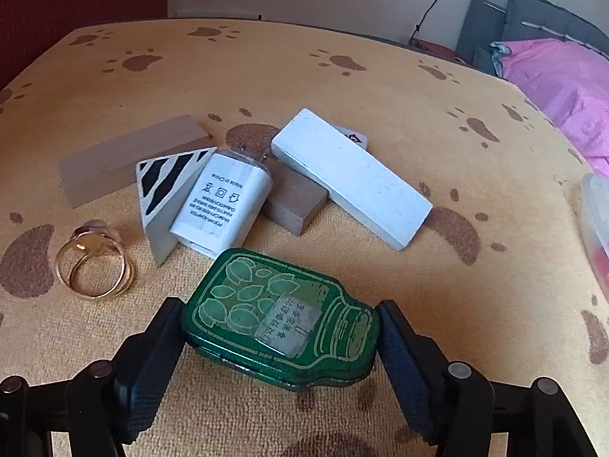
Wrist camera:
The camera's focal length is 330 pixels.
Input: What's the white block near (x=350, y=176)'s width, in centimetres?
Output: Around 3.2 cm across.
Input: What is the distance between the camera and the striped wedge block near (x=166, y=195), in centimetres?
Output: It's about 13.2 cm away.
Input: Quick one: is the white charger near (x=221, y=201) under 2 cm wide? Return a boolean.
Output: False
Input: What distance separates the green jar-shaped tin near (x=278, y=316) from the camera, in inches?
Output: Roughly 4.1 in.
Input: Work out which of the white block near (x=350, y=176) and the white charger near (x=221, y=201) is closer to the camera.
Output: The white charger, by the look of it.
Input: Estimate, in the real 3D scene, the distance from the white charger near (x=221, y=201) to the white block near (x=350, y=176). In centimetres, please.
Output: I get 6.9 cm.
